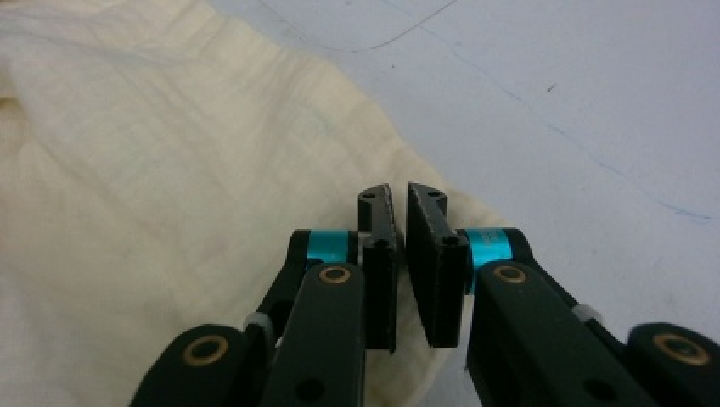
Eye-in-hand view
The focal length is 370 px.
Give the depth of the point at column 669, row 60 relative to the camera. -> Around 13.4 cm
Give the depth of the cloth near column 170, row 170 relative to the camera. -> Around 10.3 cm
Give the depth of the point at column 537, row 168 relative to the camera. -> Around 11.9 cm
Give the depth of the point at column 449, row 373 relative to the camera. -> Around 8.3 cm
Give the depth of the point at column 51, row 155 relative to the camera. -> Around 10.3 cm
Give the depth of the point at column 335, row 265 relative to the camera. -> Around 7.2 cm
